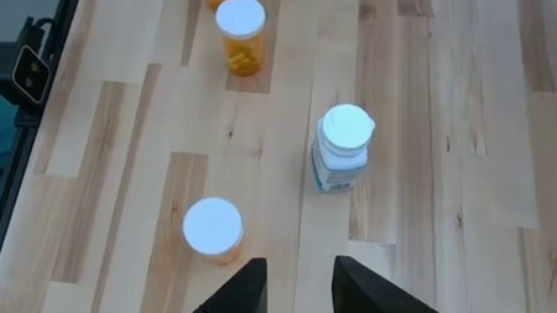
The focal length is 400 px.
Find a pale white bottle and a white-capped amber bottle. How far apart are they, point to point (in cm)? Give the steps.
Pale white bottle: at (347, 125), depth ≈ 31.2 cm
White-capped amber bottle: at (241, 11), depth ≈ 37.1 cm
Offset in the image plane ≈ 14.5 cm
Depth offset = 37.1 − 31.2 = 5.9 cm
Total distance = √(offset in the image plane² + depth offset²) = √(14.5² + 5.9²) = 15.7 cm
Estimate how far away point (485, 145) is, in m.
0.396
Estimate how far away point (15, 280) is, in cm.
36.5
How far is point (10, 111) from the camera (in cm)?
61.9
